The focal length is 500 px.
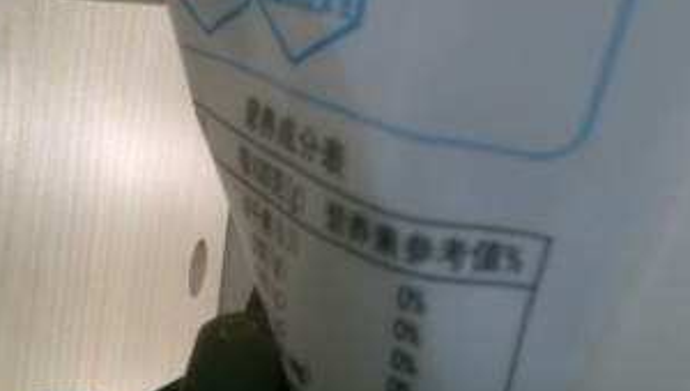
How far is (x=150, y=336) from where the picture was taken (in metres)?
0.302

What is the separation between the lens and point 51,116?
7.27 inches

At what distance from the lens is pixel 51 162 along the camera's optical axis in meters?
0.188

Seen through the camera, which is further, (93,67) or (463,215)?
(93,67)

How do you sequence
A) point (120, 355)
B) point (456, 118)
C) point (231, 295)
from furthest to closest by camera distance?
point (231, 295)
point (120, 355)
point (456, 118)

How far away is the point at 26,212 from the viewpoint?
0.585ft

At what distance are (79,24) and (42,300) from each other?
10.7 centimetres

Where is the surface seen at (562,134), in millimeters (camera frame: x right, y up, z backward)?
(20, 6, -46)

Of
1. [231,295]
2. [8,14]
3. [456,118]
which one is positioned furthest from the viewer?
[231,295]

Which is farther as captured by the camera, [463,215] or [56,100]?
[56,100]

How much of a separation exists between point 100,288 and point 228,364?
186mm

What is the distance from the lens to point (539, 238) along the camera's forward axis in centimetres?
5.0

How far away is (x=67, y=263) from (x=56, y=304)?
0.056 ft

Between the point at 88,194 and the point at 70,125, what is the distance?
0.033m

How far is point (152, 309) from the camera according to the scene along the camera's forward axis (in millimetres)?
302

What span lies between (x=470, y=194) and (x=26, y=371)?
0.666 ft

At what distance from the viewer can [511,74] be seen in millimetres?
45

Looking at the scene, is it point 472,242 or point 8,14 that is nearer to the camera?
point 472,242

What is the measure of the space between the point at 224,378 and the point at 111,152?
0.186 m

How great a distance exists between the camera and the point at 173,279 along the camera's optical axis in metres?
0.331

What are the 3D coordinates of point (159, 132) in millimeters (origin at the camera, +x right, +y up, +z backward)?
(-103, 35, -280)

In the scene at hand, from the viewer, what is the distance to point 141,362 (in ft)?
0.963

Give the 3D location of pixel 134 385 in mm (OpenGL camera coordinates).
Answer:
(-123, -111, -288)
